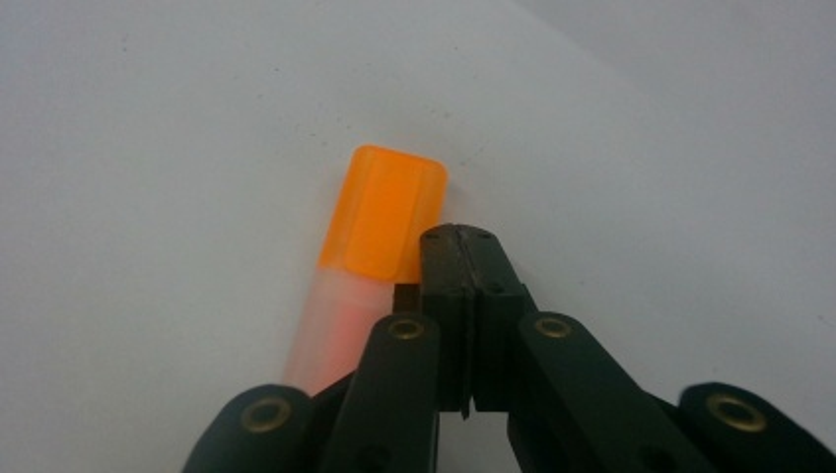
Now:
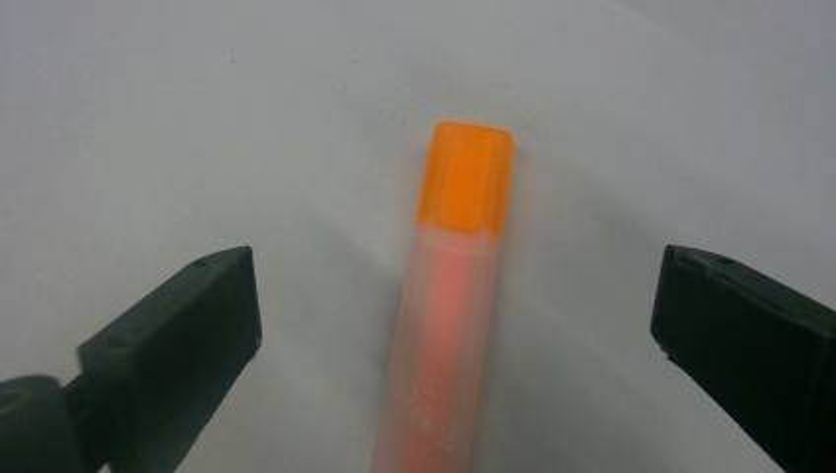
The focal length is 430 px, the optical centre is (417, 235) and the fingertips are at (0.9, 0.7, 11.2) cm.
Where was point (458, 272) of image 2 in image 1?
[360, 331]
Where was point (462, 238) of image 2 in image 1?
[371, 288]
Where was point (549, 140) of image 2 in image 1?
[489, 180]
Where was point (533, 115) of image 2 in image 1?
[474, 150]
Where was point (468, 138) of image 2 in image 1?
[392, 167]
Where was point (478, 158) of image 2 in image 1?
[401, 192]
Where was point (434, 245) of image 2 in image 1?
[337, 294]
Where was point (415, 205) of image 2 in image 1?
[320, 242]
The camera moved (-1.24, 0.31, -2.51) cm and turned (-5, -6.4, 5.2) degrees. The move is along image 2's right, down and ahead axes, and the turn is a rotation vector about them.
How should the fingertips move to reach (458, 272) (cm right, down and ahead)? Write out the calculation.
Match in image 1: (360, 331)
Lens distortion: small
Corrected for the turn = (360, 331) rotated by (5, 6.4, -5.2) degrees = (416, 294)
Disparity in x = 416 - 458 = -42 px
Pixels from centre = 416 - 417 = -1 px
Depth = (focal length * move right - pixels from centre * move ahead) / disparity = (430 * (-1.24) - (-1) * (-2.51)) / (-42) = (-533.2 - 2.51) / (-42) = -535.71 / (-42) = 12.8 cm
Right of the camera = (x - centre x) * depth / focal length = (458 - 417) * 12.8 / 430 = 1.2 cm
Down from the camera = (y - centre y) * depth / focal length = (272 - 235) * 12.8 / 430 = 1.1 cm
From the fingertips = (right, down, depth) - fingertips = (1.2, 1.1, 12.8) - (0.9, 0.7, 11.2) = (0.3, 0.4, 1.6) cm
Would the fingertips close on that exact spot? maybe
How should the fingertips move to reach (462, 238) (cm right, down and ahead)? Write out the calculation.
Match in image 1: (371, 288)
Lens distortion: small
Corrected for the turn = (371, 288) rotated by (5, 6.4, -5.2) degrees = (423, 252)
Disparity in x = 423 - 462 = -39 px
Pixels from centre = 423 - 417 = 6 px
Depth = (focal length * move right - pixels from centre * move ahead) / disparity = (430 * (-1.24) - 6 * (-2.51)) / (-39) = (-533.2 - (-15.06)) / (-39) = -518.14 / (-39) = 13.3 cm
Right of the camera = (x - centre x) * depth / focal length = (462 - 417) * 13.3 / 430 = 1.4 cm
Down from the camera = (y - centre y) * depth / focal length = (238 - 235) * 13.3 / 430 = 0.1 cm
From the fingertips = (right, down, depth) - fingertips = (1.4, 0.1, 13.3) - (0.9, 0.7, 11.2) = (0.5, -0.6, 2.1) cm
Would the fingertips close on that exact spot? no
